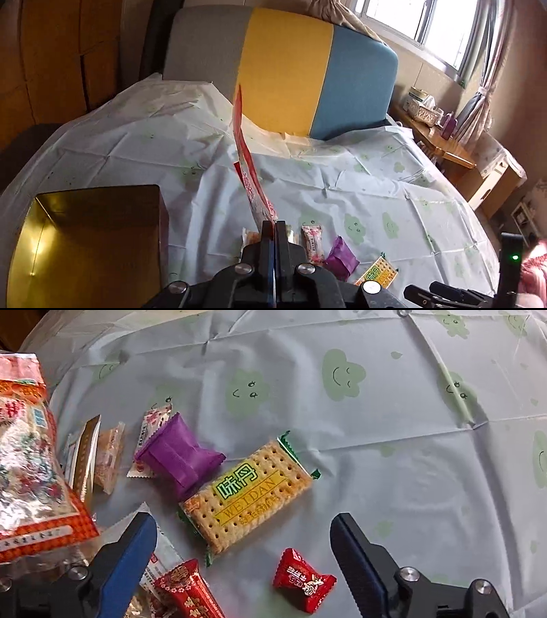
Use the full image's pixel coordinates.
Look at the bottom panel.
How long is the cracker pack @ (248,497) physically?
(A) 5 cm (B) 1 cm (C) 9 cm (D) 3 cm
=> (C) 9 cm
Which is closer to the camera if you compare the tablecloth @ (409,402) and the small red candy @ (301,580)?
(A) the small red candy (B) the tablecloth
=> (A) the small red candy
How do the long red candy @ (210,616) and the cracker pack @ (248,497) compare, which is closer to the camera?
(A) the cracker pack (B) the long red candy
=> (B) the long red candy
